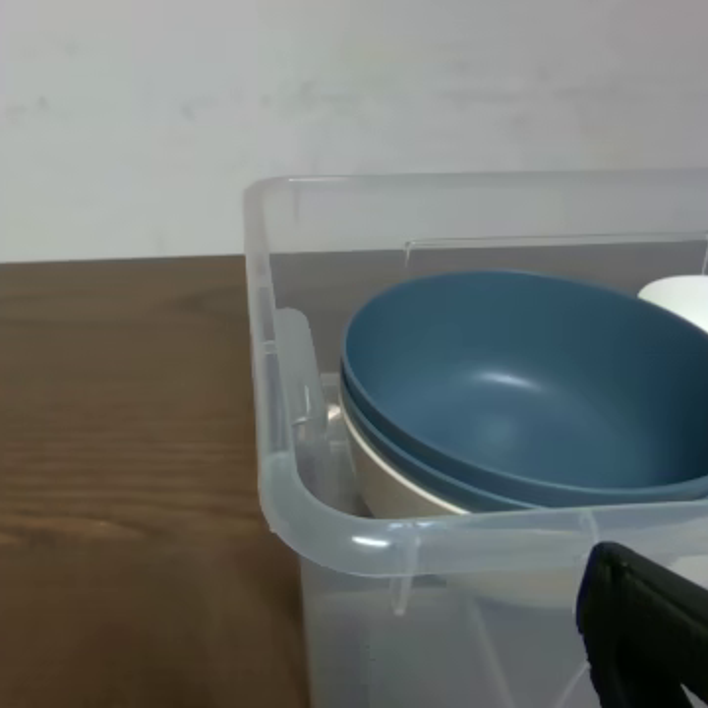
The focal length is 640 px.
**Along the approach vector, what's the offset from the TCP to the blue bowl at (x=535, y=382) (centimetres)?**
about 22.7cm

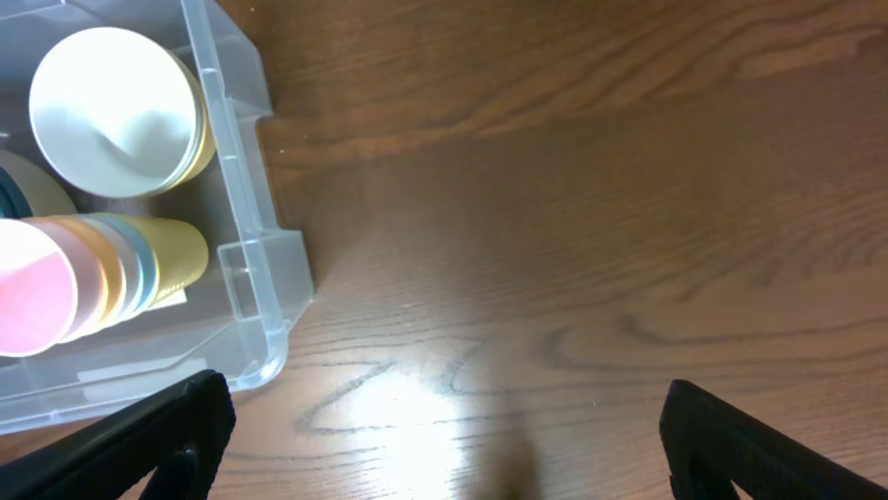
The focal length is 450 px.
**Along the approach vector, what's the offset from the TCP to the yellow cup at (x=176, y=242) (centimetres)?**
about 24.2cm

